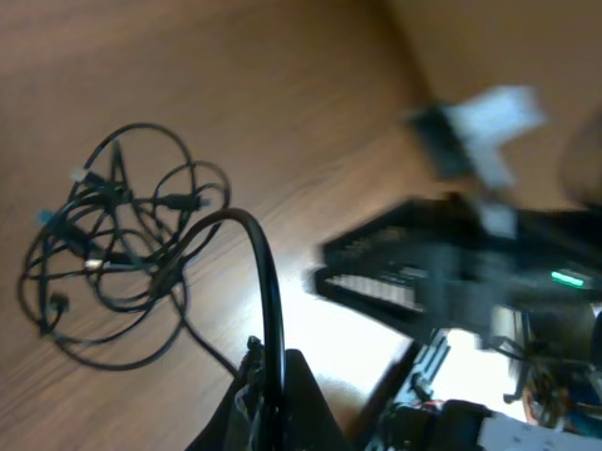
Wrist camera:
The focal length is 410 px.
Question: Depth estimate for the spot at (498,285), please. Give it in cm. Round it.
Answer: 21 centimetres

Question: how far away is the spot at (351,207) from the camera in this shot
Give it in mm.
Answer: 641 millimetres

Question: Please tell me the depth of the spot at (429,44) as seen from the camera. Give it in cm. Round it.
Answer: 82 centimetres

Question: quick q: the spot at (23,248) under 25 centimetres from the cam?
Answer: no

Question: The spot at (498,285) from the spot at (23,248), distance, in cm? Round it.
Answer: 38 centimetres

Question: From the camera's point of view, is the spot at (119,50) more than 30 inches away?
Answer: no

